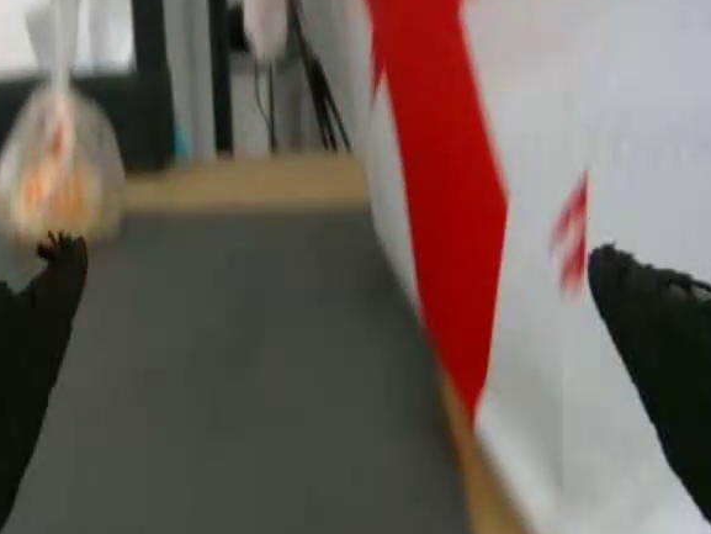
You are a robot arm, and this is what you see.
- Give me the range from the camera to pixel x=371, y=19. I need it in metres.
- About 0.214 m.
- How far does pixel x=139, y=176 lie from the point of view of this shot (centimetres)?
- Depth: 68.4 cm.
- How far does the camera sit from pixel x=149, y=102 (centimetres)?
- The depth is 66.7 cm.
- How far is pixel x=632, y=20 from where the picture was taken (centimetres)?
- Close to 15.6 cm.
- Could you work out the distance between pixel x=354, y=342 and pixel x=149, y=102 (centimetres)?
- roughly 44.6 cm
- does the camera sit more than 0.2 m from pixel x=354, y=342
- Yes.
